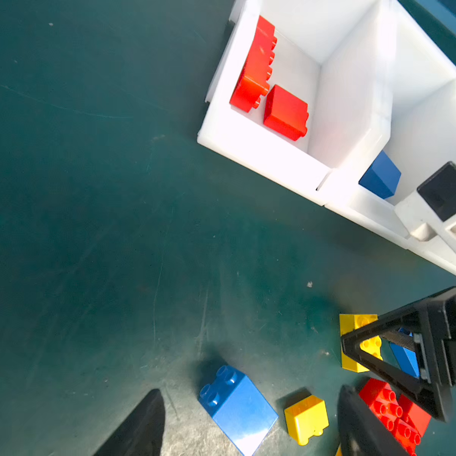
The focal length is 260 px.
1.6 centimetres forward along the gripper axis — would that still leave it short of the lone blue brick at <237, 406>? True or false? true
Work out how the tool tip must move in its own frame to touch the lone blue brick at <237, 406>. 0.9 centimetres to the left, 7.4 centimetres down and 3.6 centimetres forward
